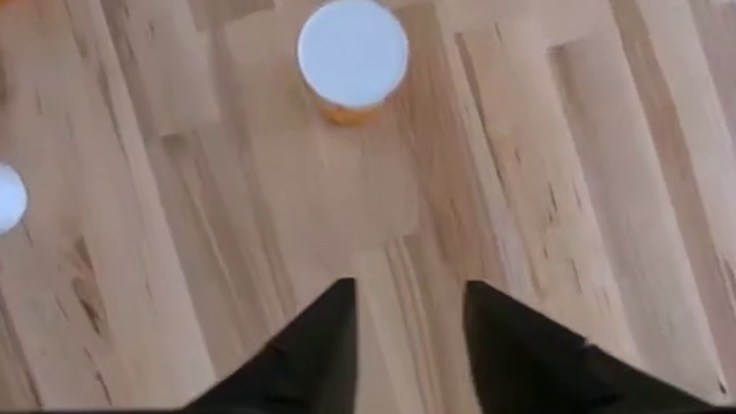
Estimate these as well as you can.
Locate a bottle and estimate the distance from the camera (centimetres). If something is missing from the image, reply "skip".
(352, 54), 21.1 cm
